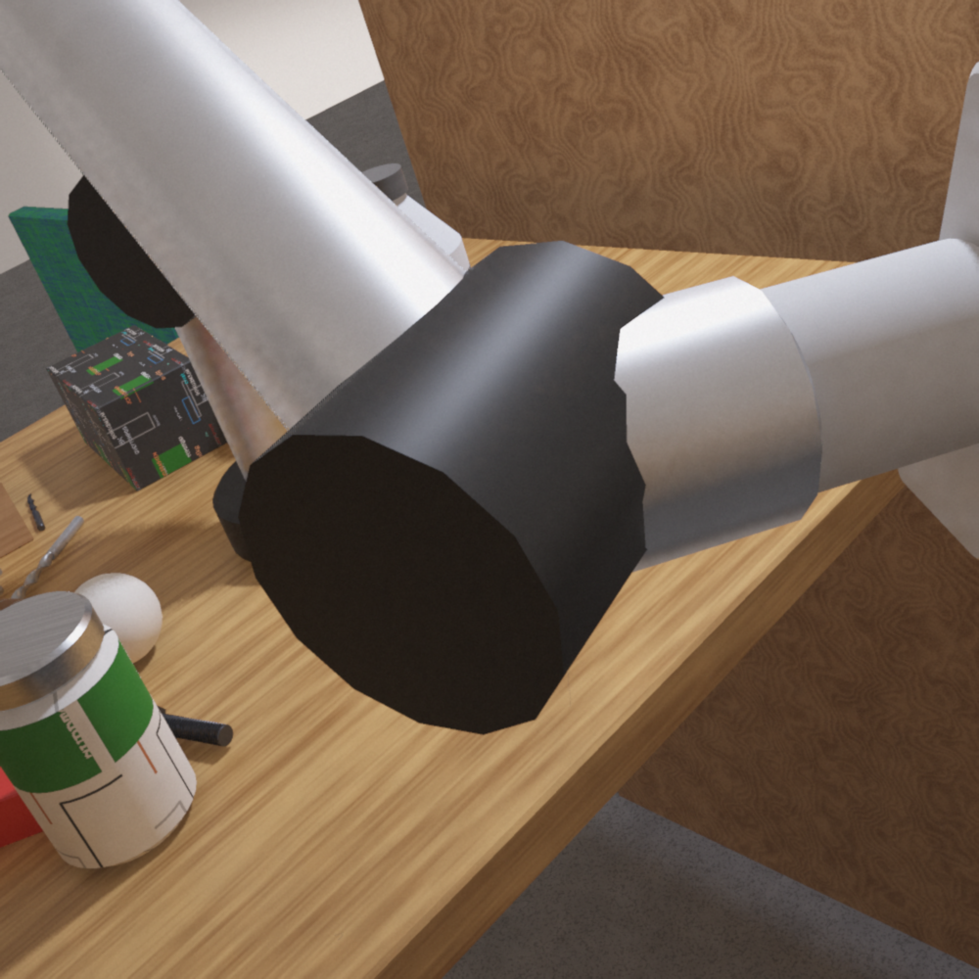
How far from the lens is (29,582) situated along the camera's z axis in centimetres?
72.3

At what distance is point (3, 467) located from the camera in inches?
35.50

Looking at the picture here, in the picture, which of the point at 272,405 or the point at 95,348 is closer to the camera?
the point at 272,405

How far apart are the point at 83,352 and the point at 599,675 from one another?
520 mm

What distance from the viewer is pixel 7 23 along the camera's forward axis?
409 millimetres

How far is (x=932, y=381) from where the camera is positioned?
0.286 m

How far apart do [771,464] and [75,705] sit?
11.71 inches

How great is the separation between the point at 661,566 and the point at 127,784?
25.0cm

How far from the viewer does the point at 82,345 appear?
6.977 feet

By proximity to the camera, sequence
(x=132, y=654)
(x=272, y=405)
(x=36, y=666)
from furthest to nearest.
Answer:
(x=132, y=654) → (x=36, y=666) → (x=272, y=405)

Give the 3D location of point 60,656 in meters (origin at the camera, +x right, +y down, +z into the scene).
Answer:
(-0.159, 0.062, 0.452)

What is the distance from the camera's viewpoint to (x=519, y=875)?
1.504ft

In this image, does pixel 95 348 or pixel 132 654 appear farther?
pixel 95 348

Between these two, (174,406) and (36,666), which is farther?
(174,406)

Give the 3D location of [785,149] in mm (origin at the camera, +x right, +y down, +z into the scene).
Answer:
(213, -245, 877)

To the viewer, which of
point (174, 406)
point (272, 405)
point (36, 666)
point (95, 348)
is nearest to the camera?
point (272, 405)

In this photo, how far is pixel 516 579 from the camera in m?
0.239

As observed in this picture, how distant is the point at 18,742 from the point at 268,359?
9.17 inches

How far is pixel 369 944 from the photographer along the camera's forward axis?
425 millimetres

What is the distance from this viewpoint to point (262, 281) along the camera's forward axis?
305 mm

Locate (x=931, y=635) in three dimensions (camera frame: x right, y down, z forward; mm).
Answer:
(379, 126, 1046)

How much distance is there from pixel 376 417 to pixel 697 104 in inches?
29.21

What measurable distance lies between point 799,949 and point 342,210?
124.6cm
